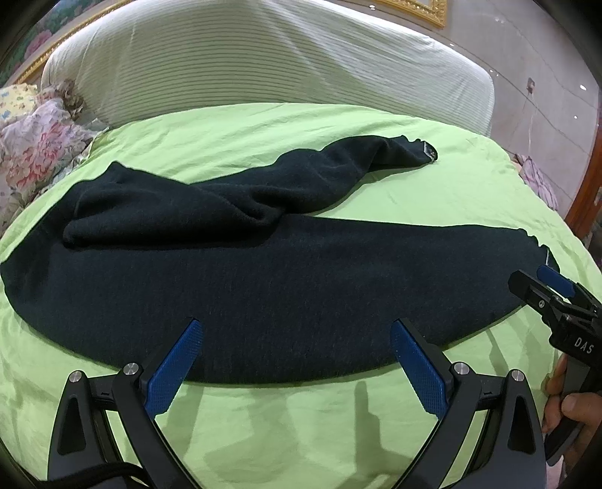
How much larger is the depth of point x=239, y=88 than that of point x=397, y=369?
[A] 16.0 cm
[B] 27.9 cm
Answer: [B]
is point x=391, y=299 closer than 32 cm to the camera
[A] Yes
[B] No
Answer: [A]
Which one is less deep in the scene, point x=259, y=59 or point x=281, y=438?
[A] point x=259, y=59
[B] point x=281, y=438
Answer: [B]
Of point x=412, y=175 and point x=385, y=216, which has the smaller depth?
[A] point x=385, y=216
[B] point x=412, y=175
Answer: [A]
